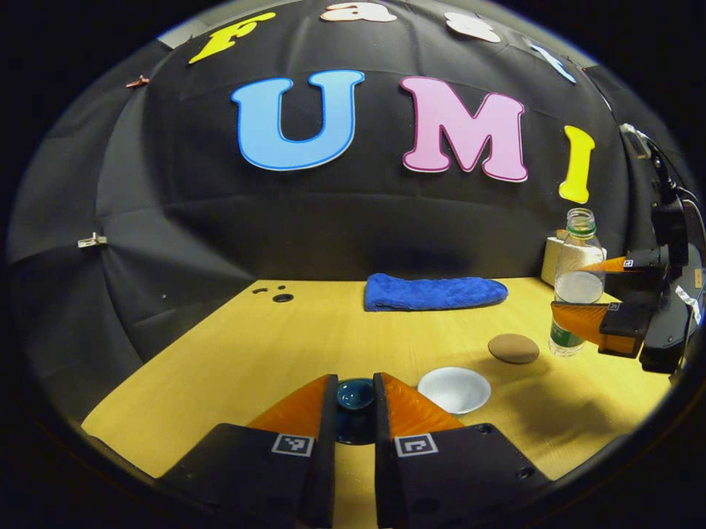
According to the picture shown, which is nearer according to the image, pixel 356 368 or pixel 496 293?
pixel 356 368

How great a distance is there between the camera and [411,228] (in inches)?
23.82

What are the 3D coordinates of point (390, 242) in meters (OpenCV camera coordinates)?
(0.099, -0.066, 0.631)

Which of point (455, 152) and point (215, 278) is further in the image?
point (215, 278)

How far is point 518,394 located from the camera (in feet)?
0.691

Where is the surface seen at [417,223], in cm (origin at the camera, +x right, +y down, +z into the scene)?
(16.7, -12.1, 59.9)

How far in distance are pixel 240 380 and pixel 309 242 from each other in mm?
452

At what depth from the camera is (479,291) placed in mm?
527

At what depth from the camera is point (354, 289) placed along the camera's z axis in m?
0.686

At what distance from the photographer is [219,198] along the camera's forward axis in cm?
57.1

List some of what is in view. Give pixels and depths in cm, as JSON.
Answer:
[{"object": "open white teacup", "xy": [454, 389], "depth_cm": 22.1}, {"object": "light wooden table", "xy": [291, 345], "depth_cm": 39.4}, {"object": "glazed teacup lid", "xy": [355, 394], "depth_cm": 11.5}, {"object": "round brown coaster", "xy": [513, 348], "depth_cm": 31.6}]

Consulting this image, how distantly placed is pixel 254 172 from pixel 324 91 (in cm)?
30.4

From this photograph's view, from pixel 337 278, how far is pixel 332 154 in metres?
0.405

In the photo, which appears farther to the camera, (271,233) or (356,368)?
(271,233)

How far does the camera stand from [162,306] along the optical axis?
57.7 cm

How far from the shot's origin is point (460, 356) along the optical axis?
1.087ft

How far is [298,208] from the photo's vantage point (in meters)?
0.598

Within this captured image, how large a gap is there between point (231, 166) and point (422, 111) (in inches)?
20.36
